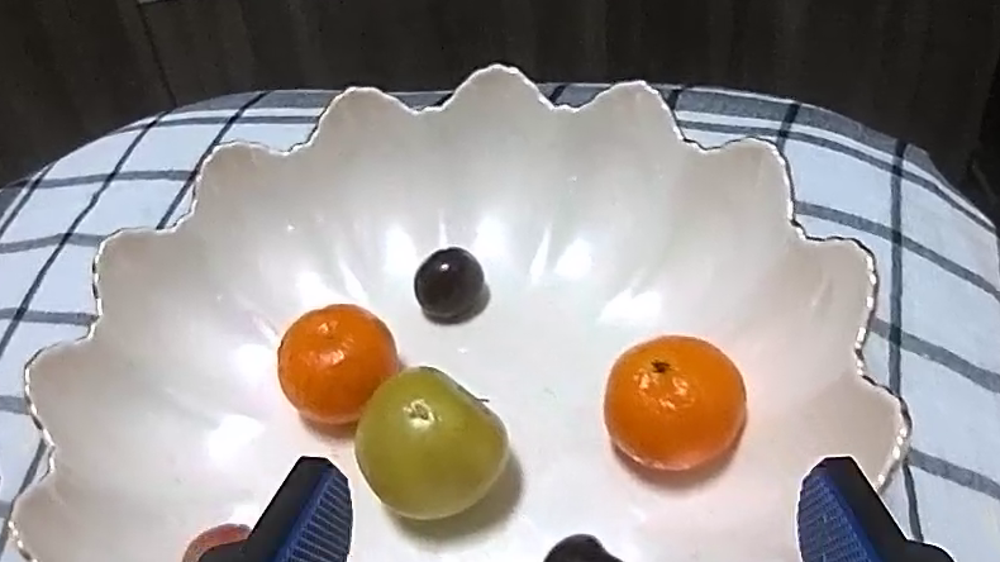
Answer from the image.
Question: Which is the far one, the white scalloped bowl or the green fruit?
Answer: The white scalloped bowl is more distant.

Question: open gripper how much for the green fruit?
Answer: Around 4.5 cm across.

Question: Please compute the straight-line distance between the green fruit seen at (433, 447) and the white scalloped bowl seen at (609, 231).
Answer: My estimate is 12.6 cm.

